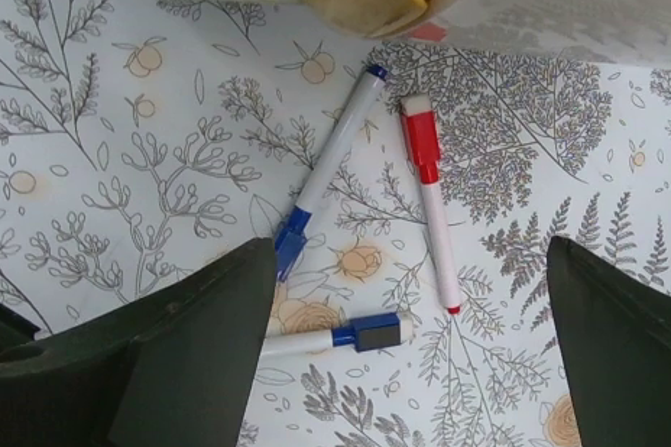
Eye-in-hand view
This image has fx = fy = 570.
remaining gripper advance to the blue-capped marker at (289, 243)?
5.3 centimeters
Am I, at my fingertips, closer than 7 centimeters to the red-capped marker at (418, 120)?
no
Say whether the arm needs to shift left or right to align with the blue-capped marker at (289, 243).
left
